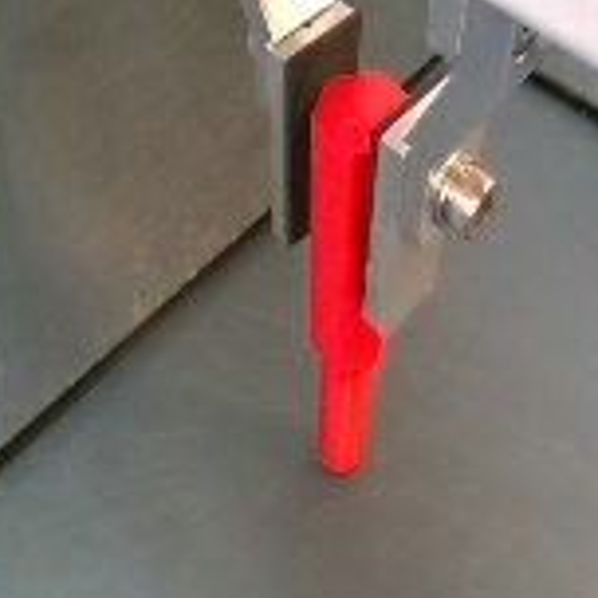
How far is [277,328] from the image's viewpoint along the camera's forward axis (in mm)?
236

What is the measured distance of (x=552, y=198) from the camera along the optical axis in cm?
27.2

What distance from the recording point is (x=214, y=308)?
242 millimetres

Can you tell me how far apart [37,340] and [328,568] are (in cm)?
11.2

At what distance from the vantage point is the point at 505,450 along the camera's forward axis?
205 mm

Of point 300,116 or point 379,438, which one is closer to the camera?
point 300,116

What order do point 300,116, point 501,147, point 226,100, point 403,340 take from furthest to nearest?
point 501,147 → point 226,100 → point 403,340 → point 300,116

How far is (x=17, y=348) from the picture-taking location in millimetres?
204

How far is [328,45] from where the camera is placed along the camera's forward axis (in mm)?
142

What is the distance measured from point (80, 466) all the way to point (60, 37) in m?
0.11

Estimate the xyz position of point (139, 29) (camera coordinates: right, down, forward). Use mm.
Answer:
(-58, -74, 234)

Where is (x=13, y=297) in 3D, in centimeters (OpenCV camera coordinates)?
(-9.4, 0.0, 20.4)

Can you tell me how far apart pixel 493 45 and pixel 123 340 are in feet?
0.56

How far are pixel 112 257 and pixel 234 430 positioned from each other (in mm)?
64

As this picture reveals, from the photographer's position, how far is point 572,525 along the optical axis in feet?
0.62

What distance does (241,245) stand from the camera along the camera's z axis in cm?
25.9

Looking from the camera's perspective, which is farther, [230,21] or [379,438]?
[230,21]

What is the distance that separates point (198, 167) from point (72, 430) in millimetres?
88

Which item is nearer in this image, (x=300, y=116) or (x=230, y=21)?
(x=300, y=116)

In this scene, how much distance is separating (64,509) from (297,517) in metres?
0.08

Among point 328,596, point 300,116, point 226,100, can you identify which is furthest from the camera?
point 226,100

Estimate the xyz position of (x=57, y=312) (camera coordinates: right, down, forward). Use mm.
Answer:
(-82, 4, 211)

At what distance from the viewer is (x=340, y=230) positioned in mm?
142
